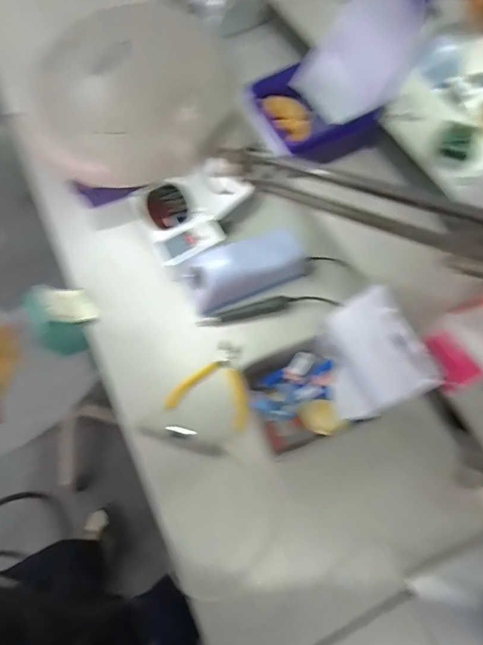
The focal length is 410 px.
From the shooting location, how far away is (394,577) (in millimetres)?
572

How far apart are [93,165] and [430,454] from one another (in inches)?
24.56

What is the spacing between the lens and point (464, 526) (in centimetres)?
58.6

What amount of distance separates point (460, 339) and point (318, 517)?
1.134ft

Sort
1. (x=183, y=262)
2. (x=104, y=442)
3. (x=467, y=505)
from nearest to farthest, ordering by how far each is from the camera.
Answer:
(x=467, y=505) < (x=183, y=262) < (x=104, y=442)

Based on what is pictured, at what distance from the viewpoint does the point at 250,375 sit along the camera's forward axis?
0.657 metres

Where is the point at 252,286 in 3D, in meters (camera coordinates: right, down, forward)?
(0.020, -0.065, 0.744)

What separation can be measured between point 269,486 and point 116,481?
3.235ft

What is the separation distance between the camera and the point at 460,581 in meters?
0.556

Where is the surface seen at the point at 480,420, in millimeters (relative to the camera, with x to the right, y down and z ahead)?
(312, 128, 537)

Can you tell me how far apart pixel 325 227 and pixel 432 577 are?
2.433ft

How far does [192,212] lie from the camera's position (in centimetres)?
77.3

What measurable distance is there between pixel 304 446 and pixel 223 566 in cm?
20.8

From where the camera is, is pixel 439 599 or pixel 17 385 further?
pixel 17 385

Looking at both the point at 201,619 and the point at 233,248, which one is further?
the point at 233,248

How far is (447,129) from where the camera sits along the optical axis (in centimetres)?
71.1

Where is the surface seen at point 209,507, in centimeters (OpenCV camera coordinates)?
(-4.9, 28.3, 63.2)

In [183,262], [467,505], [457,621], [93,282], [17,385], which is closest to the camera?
[457,621]

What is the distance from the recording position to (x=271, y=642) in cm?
55.7

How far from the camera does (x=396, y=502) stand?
0.627 m

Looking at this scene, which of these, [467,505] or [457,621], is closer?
[457,621]

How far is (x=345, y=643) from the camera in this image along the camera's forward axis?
550mm

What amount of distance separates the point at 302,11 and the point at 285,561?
3.558ft
